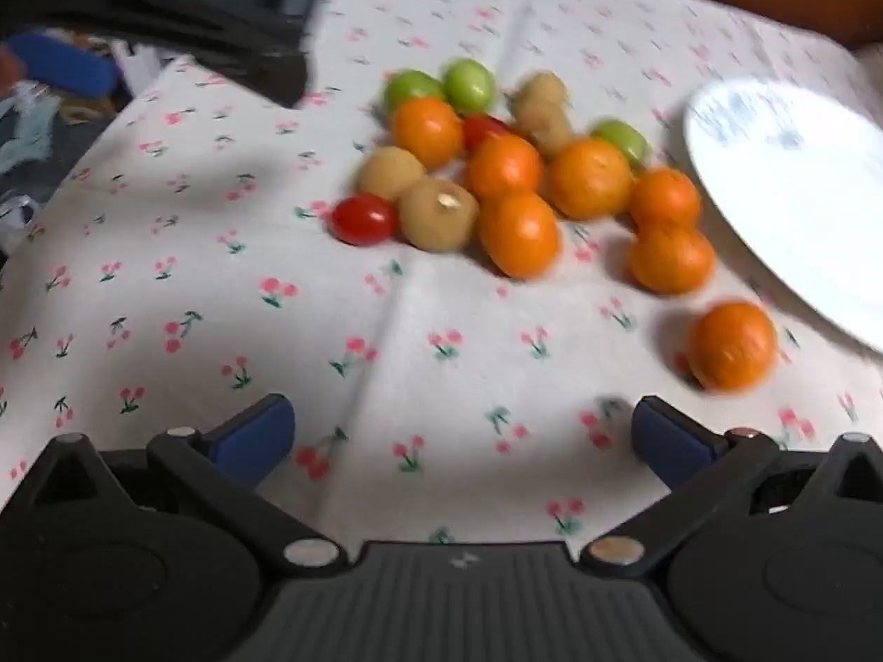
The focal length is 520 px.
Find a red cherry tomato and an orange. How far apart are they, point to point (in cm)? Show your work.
Red cherry tomato: pixel (363, 220), depth ≈ 19.4 cm
Orange: pixel (731, 345), depth ≈ 15.0 cm
Difference across the image ≈ 13.1 cm
Depth difference = 19.4 - 15.0 = 4.4 cm
Distance = √(difference across the image² + depth difference²) = √(13.1² + 4.4²) = 13.8 cm
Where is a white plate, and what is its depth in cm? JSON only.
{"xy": [836, 207], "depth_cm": 22.1}
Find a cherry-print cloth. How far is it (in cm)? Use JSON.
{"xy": [181, 282], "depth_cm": 19.0}
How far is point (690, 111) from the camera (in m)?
0.244
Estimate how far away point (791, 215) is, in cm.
21.5
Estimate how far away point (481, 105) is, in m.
0.246
